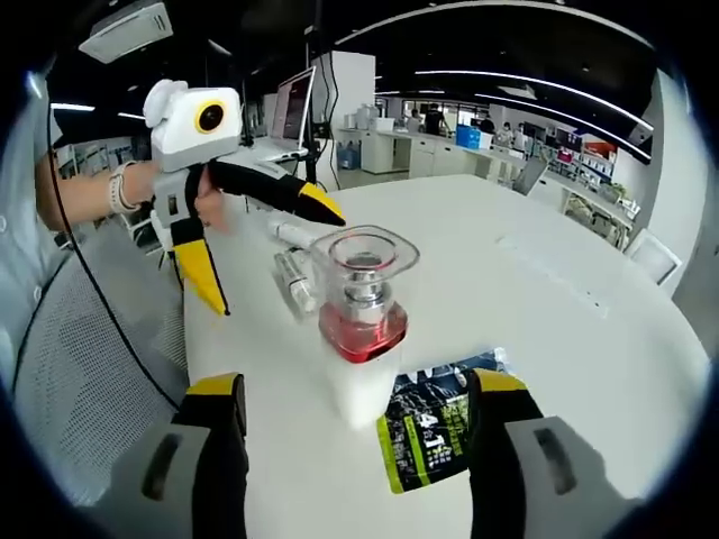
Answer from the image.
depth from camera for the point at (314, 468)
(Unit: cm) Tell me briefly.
Relative to the camera, the point at (314, 468) sits at a depth of 13.8 centimeters.
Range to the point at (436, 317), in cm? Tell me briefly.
The camera is separated from the point at (436, 317) by 27.8 centimeters.
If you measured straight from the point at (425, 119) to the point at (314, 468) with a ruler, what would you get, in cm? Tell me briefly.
As the crow flies, the point at (425, 119) to the point at (314, 468) is 518.1 centimeters.
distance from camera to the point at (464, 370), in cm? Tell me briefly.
The depth of the point at (464, 370) is 21.0 centimeters.
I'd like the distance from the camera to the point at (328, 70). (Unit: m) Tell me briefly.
The point at (328, 70) sits 3.086 meters from the camera.
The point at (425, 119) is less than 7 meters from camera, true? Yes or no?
Yes.
